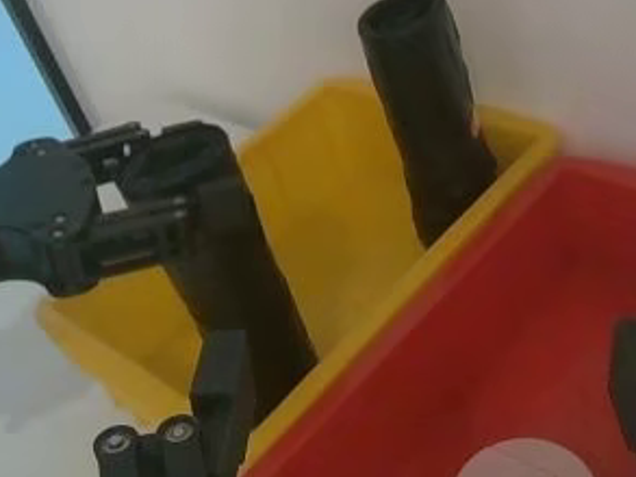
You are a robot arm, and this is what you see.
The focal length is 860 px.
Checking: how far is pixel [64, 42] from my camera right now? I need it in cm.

~83.4 centimeters

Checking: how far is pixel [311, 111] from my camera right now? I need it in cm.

~54.6 centimeters

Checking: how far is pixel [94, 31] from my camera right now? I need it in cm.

~77.3 centimeters

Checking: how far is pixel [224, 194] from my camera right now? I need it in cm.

~34.6 centimeters

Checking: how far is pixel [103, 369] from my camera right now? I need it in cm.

~40.7 centimeters

